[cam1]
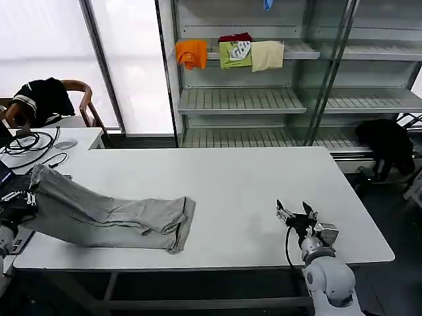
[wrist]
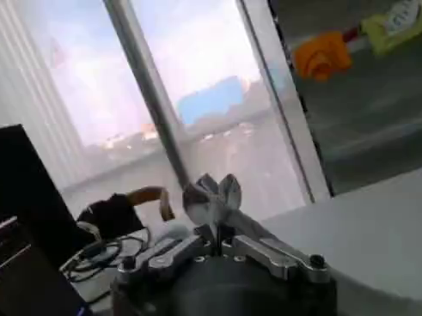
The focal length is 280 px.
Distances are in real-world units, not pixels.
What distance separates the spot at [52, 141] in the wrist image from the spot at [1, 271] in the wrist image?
Roughly 1.72 metres
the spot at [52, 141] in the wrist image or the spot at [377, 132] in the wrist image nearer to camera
The spot at [377, 132] in the wrist image
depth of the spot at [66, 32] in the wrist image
Roughly 1.74 metres
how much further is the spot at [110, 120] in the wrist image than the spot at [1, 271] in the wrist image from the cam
Roughly 1.44 metres
